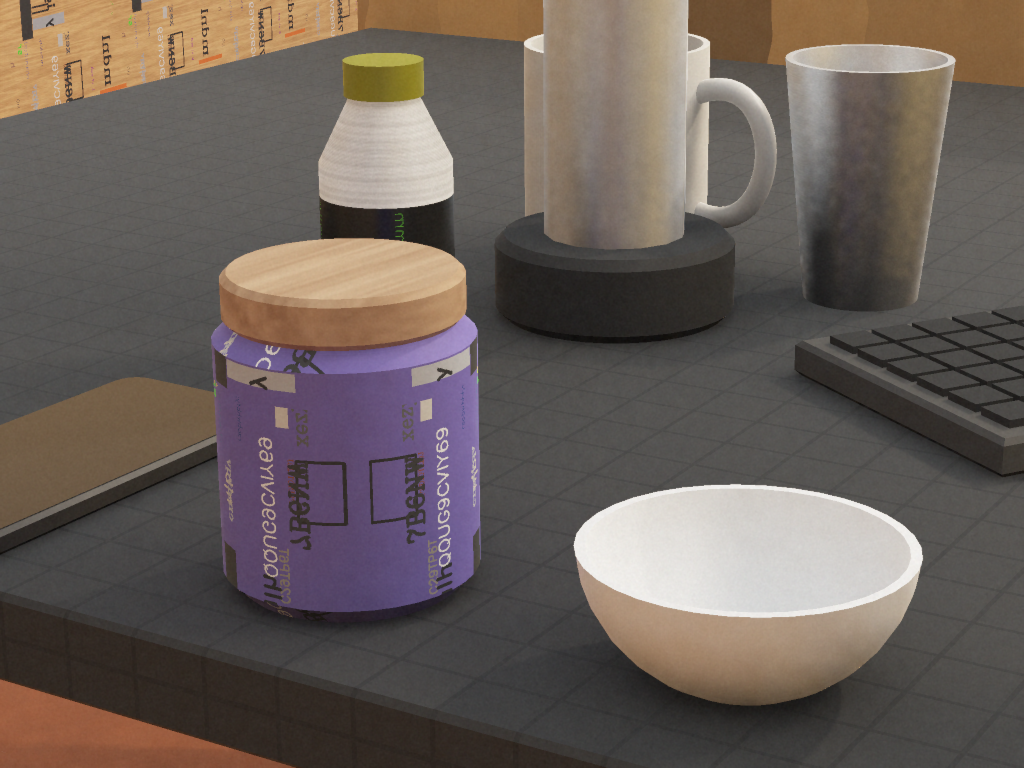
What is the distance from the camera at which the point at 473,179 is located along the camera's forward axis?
1184 mm

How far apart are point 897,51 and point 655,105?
0.132 m

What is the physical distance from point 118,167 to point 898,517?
2.072 feet

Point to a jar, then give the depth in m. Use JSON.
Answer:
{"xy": [347, 428], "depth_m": 0.615}

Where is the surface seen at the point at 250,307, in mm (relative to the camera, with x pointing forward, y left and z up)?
(617, 73, 21)

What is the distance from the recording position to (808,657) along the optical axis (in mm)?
559

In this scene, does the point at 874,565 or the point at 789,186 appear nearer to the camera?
the point at 874,565

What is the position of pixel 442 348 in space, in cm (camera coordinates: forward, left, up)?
(62.5, 2.0, 1.0)

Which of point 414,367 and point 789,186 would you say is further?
point 789,186

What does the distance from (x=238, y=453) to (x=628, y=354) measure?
0.929ft

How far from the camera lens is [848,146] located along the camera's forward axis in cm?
91.1

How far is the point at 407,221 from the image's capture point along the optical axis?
81.1 centimetres

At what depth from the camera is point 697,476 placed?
752 mm

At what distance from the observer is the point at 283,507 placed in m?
0.626

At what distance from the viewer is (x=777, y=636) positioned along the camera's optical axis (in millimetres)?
553

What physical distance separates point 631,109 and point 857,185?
0.341 feet

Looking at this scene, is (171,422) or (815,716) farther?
(171,422)

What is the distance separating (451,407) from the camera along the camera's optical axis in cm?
63.0
